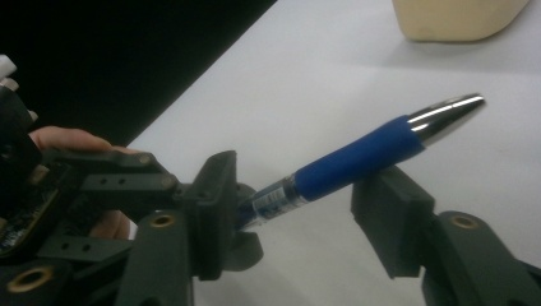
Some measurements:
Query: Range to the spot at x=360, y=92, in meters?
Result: About 0.251 m.
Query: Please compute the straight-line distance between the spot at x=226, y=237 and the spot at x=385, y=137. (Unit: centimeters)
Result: 5.2 cm or so.
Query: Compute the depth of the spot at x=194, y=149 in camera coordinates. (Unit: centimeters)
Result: Around 33.3 cm.
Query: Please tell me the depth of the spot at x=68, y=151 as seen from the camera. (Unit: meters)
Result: Roughly 0.152 m.
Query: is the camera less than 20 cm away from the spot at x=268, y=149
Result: no
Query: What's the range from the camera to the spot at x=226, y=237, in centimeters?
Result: Looks like 8.1 cm.
